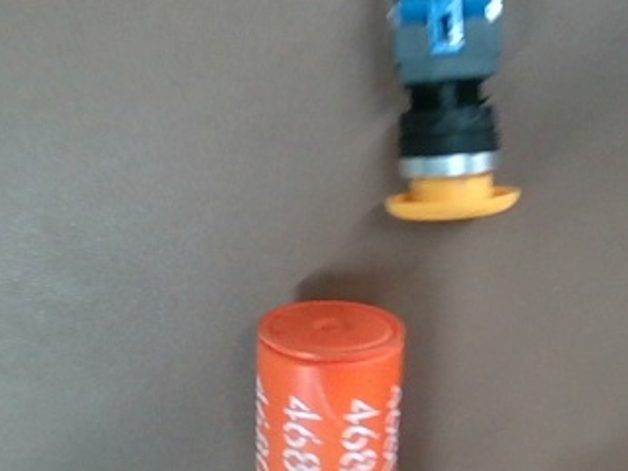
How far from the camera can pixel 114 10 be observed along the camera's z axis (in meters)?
0.244

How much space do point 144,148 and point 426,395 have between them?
0.129 metres

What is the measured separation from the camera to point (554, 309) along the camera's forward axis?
256 millimetres

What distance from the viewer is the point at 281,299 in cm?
26.4

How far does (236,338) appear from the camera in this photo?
0.269 meters

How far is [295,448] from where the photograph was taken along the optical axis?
0.768ft

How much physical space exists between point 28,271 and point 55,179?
3.4 centimetres

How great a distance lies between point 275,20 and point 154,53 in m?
0.040

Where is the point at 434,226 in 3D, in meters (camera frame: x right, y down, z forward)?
(0.041, -0.003, 0.253)

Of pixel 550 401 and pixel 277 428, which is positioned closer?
pixel 277 428

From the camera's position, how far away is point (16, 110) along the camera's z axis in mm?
255

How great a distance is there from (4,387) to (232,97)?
0.134 meters

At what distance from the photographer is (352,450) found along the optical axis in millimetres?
232

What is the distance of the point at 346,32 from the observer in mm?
240

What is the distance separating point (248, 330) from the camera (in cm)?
26.8

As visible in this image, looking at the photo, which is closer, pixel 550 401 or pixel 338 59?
pixel 338 59

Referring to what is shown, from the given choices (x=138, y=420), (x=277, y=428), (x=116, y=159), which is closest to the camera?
(x=277, y=428)

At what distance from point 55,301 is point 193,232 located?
0.180 feet

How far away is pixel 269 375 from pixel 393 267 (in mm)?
57

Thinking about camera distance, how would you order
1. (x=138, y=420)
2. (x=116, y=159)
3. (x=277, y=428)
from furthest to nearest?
(x=138, y=420) > (x=116, y=159) > (x=277, y=428)

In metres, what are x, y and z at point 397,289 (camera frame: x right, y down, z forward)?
(0.029, 0.019, 0.260)

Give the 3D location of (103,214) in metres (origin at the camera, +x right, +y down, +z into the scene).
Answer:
(-0.070, -0.007, 0.262)

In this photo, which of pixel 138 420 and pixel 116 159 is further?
pixel 138 420
